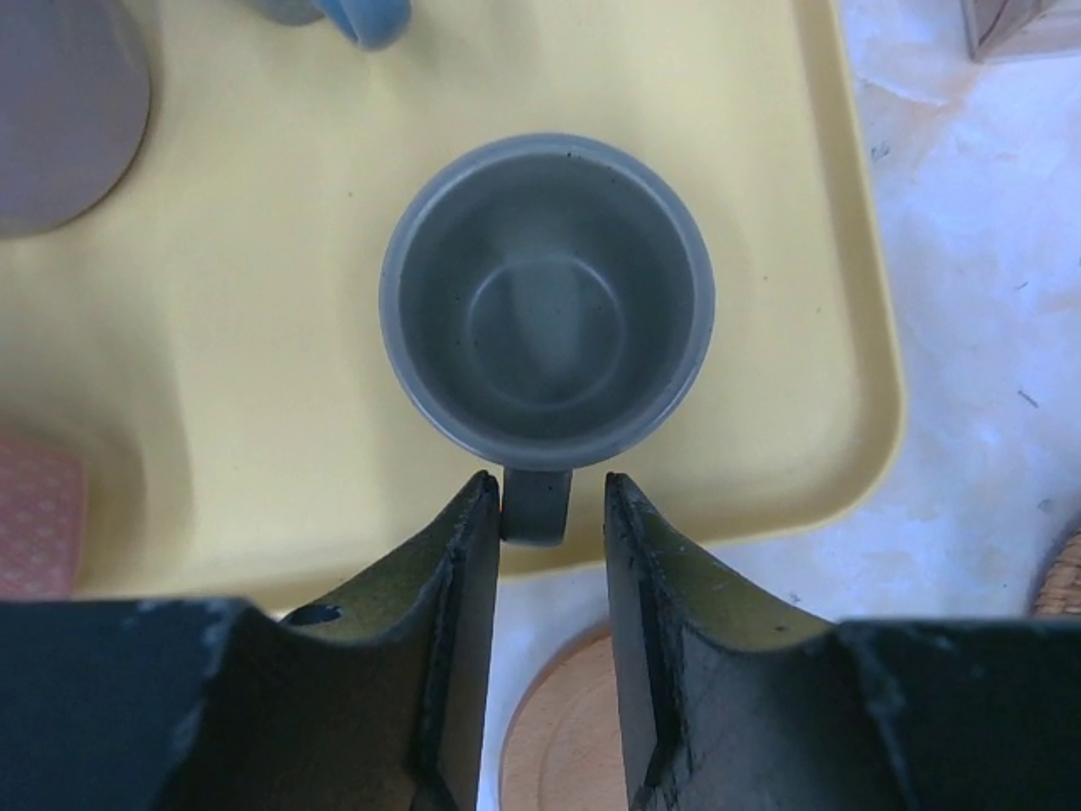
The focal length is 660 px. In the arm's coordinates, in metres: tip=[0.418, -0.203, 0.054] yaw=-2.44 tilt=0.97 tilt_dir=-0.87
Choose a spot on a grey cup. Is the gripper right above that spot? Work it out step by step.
Grey cup: pixel (544, 321)
Where the gripper would land: (553, 491)
Error right in the picture ~ -0.003 m
Error up in the picture ~ 0.039 m
Picture right, in the arm's axes = (cos(yaw), sin(yaw)) = (cos(-2.44), sin(-2.44)) = (-0.764, -0.645)
Picture up, in the arm's axes = (-sin(yaw), cos(yaw)) = (0.645, -0.764)
Move = error right * picture right + error up * picture up = -0.003 * (-0.764, -0.645) + 0.039 * (0.645, -0.764) = (0.027, -0.028) m
New position = tip + move = (0.418, -0.203) + (0.027, -0.028) = (0.445, -0.231) m
Distance to move = sqrt(0.027**2 + (-0.028)**2) = 0.039 m
Lined up (within 0.02 m)? 0.039 >= 0.02, so no
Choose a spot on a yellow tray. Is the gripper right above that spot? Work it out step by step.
Yellow tray: pixel (220, 338)
Where the gripper would land: (553, 491)
Error right in the picture ~ -0.092 m
Error up in the picture ~ 0.041 m
Picture right, in the arm's axes = (cos(yaw), sin(yaw)) = (cos(-2.44), sin(-2.44)) = (-0.764, -0.645)
Picture up, in the arm's axes = (-sin(yaw), cos(yaw)) = (0.645, -0.764)
Move = error right * picture right + error up * picture up = -0.092 * (-0.764, -0.645) + 0.041 * (0.645, -0.764) = (0.097, 0.028) m
New position = tip + move = (0.418, -0.203) + (0.097, 0.028) = (0.515, -0.175) m
Distance to move = sqrt(0.097**2 + 0.028**2) = 0.101 m
Lined up (within 0.02 m)? 0.101 >= 0.02, so no
